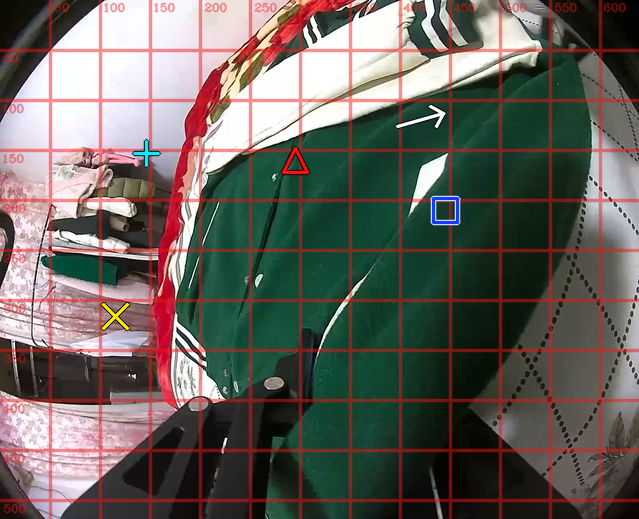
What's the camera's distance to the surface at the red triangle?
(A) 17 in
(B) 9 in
B
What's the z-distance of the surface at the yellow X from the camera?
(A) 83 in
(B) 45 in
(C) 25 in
B
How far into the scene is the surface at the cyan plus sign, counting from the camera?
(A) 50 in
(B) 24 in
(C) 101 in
A
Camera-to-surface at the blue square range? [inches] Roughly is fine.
4 in
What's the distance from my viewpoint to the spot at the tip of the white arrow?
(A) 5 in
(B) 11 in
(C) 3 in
A
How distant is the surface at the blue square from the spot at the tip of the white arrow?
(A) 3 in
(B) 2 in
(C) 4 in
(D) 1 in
C
